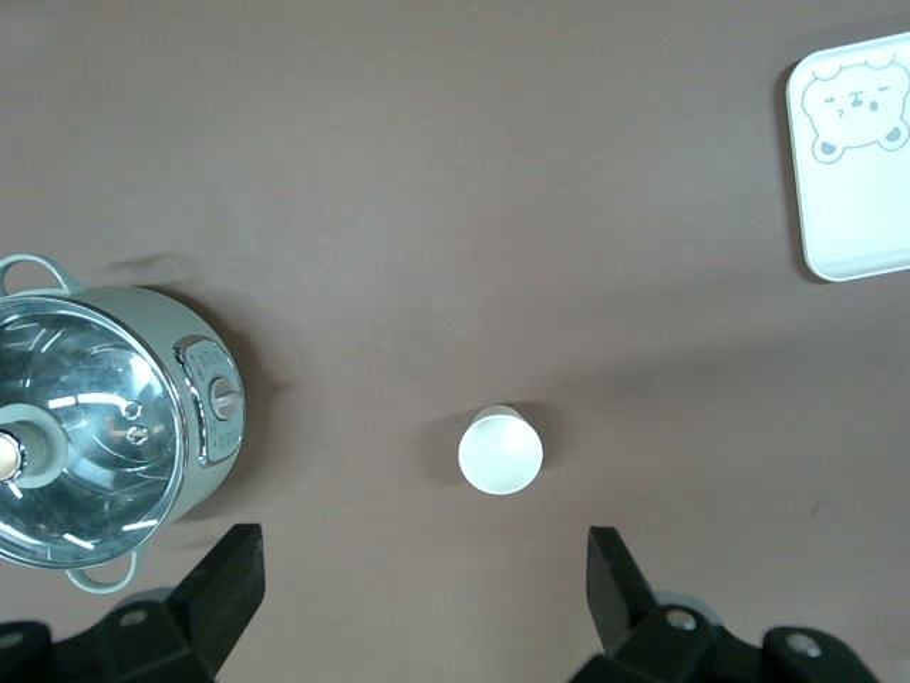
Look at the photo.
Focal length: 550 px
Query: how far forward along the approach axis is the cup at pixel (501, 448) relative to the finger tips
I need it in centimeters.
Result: Something like 33.6 cm.
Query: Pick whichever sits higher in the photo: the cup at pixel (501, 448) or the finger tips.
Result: In the photo, the cup at pixel (501, 448) appears higher than the finger tips.
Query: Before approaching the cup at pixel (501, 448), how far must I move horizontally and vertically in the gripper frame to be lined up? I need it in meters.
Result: You'd move 0.048 m right and 0.060 m down.
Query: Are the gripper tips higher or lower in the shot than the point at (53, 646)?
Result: The gripper tips are higher in the shot.
